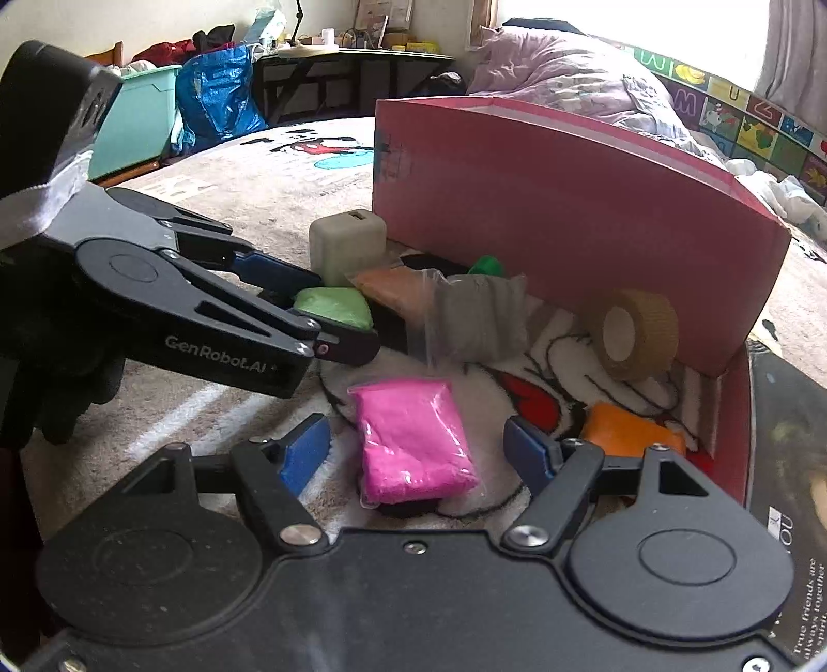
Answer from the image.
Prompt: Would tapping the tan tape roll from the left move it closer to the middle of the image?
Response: No

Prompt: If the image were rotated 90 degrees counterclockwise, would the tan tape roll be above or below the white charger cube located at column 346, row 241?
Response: Above

